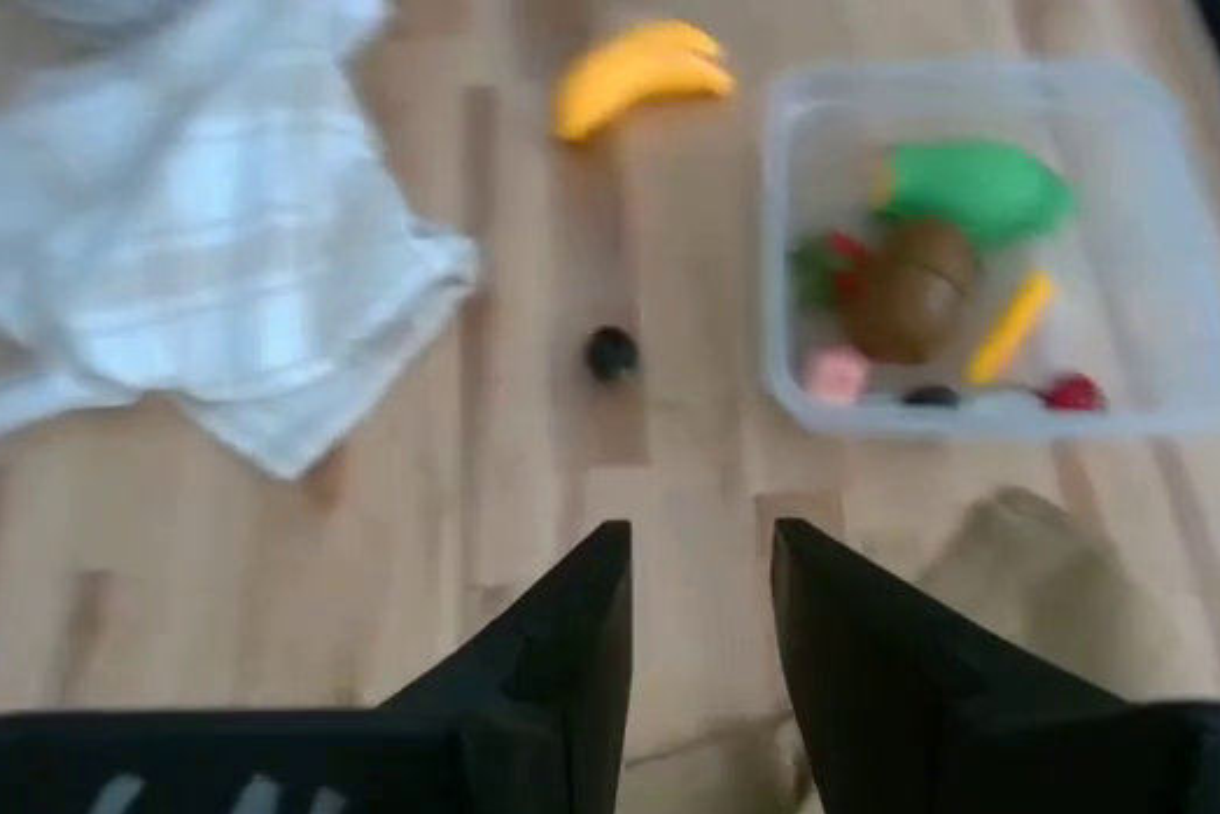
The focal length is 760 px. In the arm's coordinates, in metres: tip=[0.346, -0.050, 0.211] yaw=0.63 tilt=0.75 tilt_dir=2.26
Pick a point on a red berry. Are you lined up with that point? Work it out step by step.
Red berry: at (1076, 390)
Spot straight below the gripper: (695, 666)
Error right in the picture ≈ 0.168 m
Error up in the picture ≈ 0.111 m
Picture right, in the arm's axes = (cos(yaw), sin(yaw)) = (cos(0.63), sin(0.63)) = (0.808, 0.589)
Picture up, in the arm's axes = (-sin(yaw), cos(yaw)) = (-0.589, 0.808)
Move = error right × picture right + error up × picture up = 0.168 × (0.808, 0.589) + 0.111 × (-0.589, 0.808) = (0.070, 0.189) m
Goal = tip + move = (0.346, -0.050) + (0.070, 0.189) = (0.416, 0.139) m
Length of the move = √(0.070² + 0.189²) = 0.202 m
Lined up (within 0.02 m)? 0.202 ≥ 0.02, so no
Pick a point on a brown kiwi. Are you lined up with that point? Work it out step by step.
Brown kiwi: at (920, 276)
Spot straight below the gripper: (695, 666)
Error right in the picture ≈ 0.096 m
Error up in the picture ≈ 0.148 m
Picture right, in the arm's axes = (cos(yaw), sin(yaw)) = (cos(0.63), sin(0.63)) = (0.808, 0.589)
Picture up, in the arm's axes = (-sin(yaw), cos(yaw)) = (-0.589, 0.808)
Move = error right × picture right + error up × picture up = 0.096 × (0.808, 0.589) + 0.148 × (-0.589, 0.808) = (-0.010, 0.176) m
Goal = tip + move = (0.346, -0.050) + (-0.010, 0.176) = (0.336, 0.126) m
Length of the move = √((-0.010)² + 0.176²) = 0.176 m
Lined up (within 0.02 m)? 0.176 ≥ 0.02, so no
